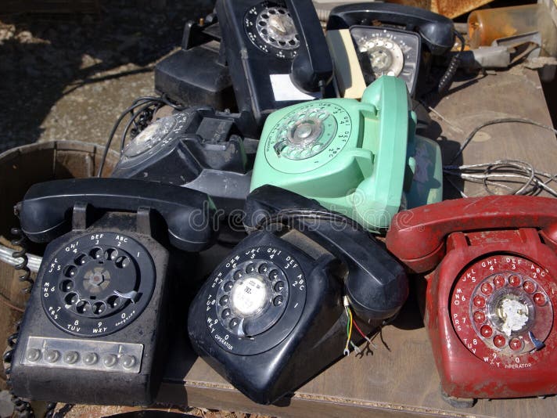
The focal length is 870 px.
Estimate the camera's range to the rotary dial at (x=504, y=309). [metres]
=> About 0.870 m.
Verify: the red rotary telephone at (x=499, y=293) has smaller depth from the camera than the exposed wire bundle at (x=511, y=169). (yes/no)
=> Yes.
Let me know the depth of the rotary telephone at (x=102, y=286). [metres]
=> About 0.905 m.
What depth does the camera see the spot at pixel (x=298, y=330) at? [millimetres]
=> About 847 mm.
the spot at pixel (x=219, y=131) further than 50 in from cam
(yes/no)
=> No.
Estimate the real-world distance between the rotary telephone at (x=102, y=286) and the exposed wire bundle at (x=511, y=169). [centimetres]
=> About 54.4 cm.
